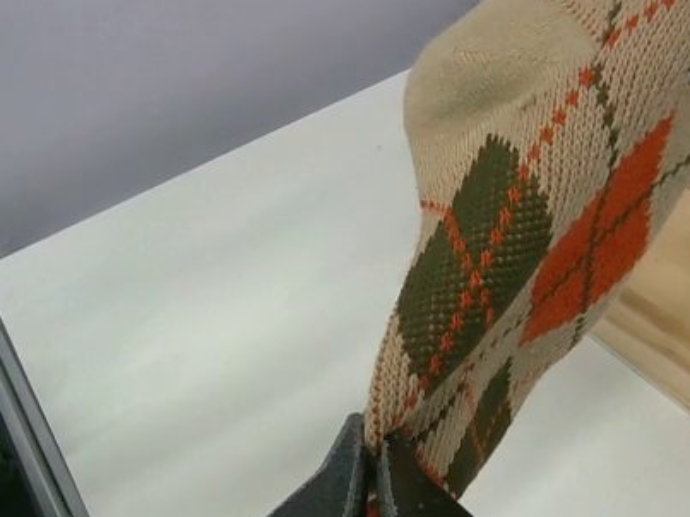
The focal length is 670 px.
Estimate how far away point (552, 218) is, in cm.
12.8
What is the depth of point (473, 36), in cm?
13.3
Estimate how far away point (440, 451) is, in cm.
14.4
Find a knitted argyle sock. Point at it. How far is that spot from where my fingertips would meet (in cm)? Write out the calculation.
Where the fingertips would meet: at (371, 432), depth ≈ 14.9 cm
Knitted argyle sock: at (586, 93), depth ≈ 12.5 cm
Forward = object depth - fingertip depth = 12.5 - 14.9 = -2.4 cm
Right of the fingertips ≈ 4.1 cm
Down from the fingertips ≈ -6.7 cm
Distance = √(forward² + right² + down²) = √((-2.4)² + 4.1² + (-6.7)²) = 8.2 cm
